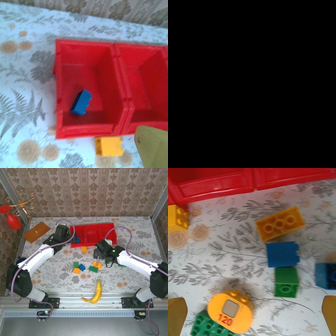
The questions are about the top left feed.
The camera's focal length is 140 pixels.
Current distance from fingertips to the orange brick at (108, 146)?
Approximately 18.6 cm.
